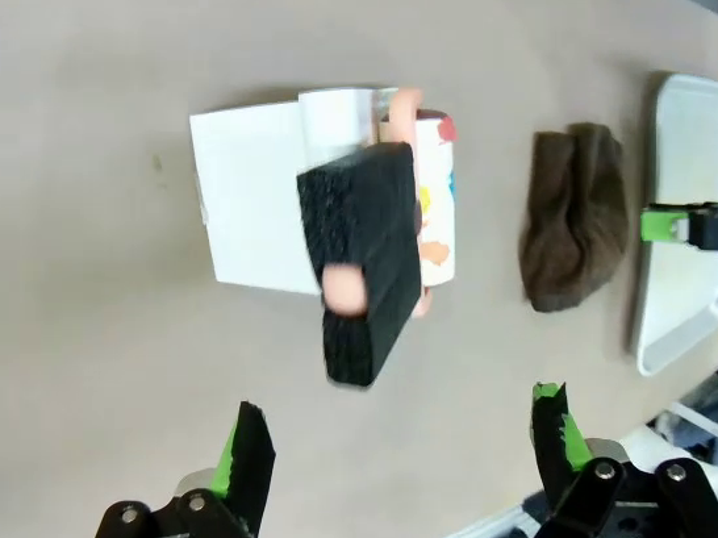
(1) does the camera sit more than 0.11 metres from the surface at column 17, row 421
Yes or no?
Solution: yes
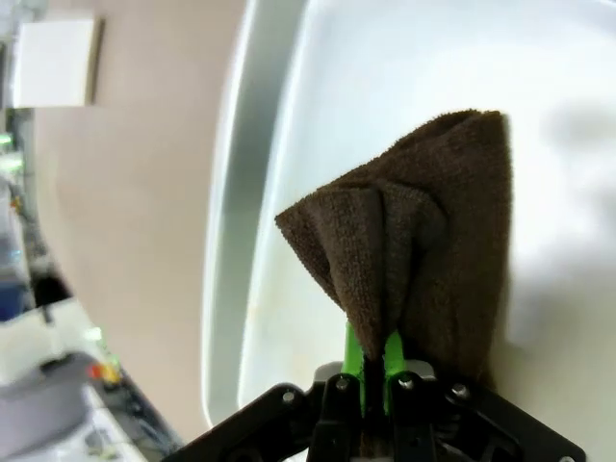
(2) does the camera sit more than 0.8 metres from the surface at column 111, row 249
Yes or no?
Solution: no
